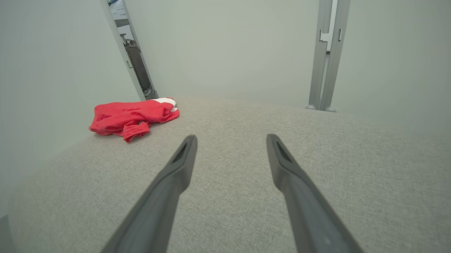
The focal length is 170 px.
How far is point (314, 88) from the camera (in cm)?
64.2
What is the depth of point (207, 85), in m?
0.91
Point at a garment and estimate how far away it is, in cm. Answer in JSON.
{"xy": [124, 119], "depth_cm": 38.3}
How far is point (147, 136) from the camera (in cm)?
37.5
